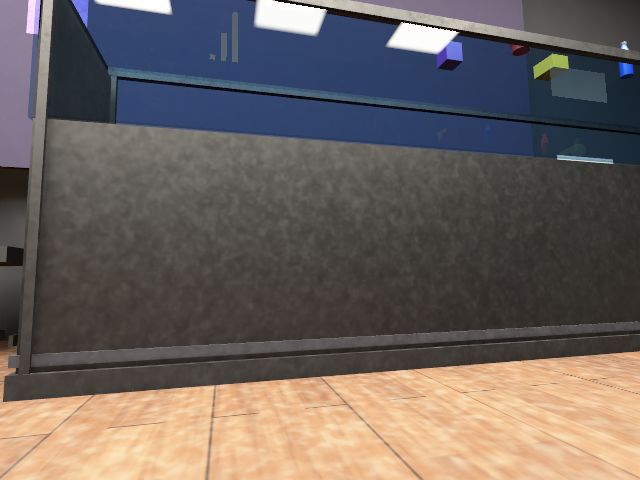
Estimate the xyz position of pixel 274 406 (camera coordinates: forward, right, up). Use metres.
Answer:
(1.114, -0.135, -0.495)

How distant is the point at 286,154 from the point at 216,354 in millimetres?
819

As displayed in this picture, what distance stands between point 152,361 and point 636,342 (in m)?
2.209

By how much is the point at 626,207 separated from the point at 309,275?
171.8 cm

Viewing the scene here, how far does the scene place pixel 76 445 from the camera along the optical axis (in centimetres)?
86.7

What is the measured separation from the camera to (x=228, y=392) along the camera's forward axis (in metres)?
1.259

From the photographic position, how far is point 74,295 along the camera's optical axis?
1286 mm

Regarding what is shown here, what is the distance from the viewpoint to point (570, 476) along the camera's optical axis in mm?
704

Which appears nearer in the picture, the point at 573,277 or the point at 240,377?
the point at 240,377

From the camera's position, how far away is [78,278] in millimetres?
1295

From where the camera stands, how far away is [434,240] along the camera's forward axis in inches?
64.90

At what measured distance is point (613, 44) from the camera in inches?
160.84

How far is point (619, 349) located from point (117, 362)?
7.253 feet

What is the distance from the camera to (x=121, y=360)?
4.254ft

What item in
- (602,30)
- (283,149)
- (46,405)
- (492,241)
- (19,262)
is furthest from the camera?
(602,30)

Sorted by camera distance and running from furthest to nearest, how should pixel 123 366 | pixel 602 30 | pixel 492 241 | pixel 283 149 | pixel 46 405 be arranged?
1. pixel 602 30
2. pixel 492 241
3. pixel 283 149
4. pixel 123 366
5. pixel 46 405

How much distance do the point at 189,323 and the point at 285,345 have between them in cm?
36.5

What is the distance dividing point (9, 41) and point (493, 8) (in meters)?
3.821

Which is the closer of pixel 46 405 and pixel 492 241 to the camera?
pixel 46 405

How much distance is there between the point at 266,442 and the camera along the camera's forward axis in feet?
2.851

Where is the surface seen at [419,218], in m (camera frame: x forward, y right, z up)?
(1.641, 0.436, 0.094)

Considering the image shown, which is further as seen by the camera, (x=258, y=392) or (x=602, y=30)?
(x=602, y=30)

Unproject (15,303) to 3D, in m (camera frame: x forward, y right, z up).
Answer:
(2.487, -2.021, -0.421)
